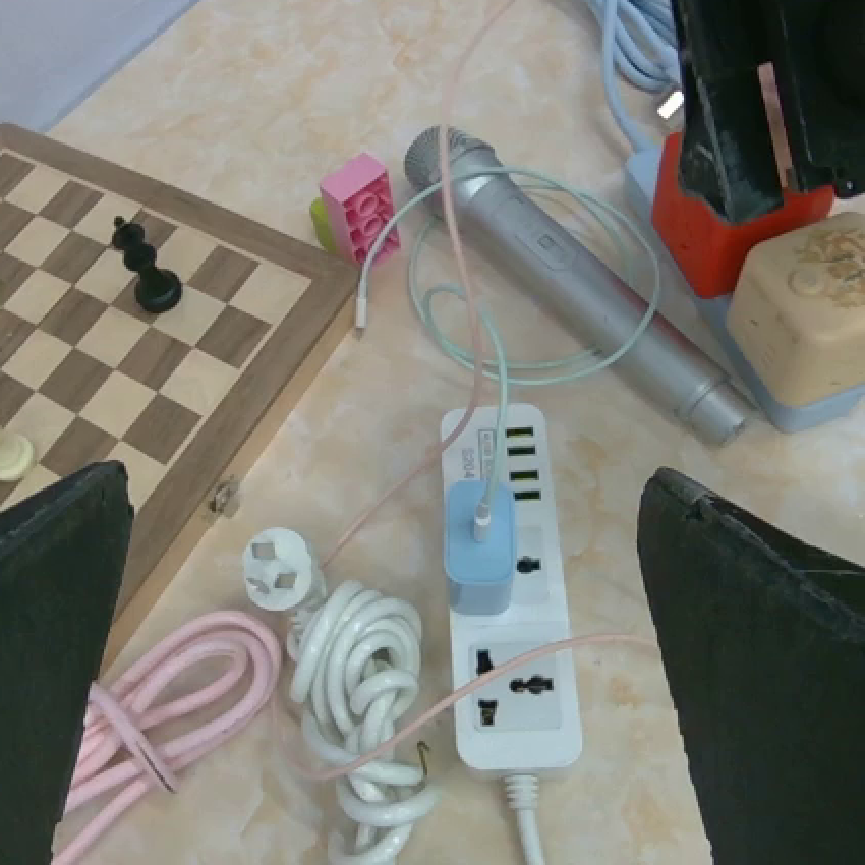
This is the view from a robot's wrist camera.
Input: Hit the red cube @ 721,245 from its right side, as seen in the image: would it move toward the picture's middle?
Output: yes
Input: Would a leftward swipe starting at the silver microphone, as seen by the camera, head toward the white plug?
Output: yes
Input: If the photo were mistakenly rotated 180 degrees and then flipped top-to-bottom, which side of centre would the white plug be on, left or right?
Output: right
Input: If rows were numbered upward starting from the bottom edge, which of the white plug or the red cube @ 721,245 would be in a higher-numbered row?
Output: the red cube
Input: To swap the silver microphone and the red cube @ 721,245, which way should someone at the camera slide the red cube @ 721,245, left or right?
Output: left
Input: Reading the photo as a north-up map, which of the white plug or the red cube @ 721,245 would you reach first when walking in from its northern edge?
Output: the red cube
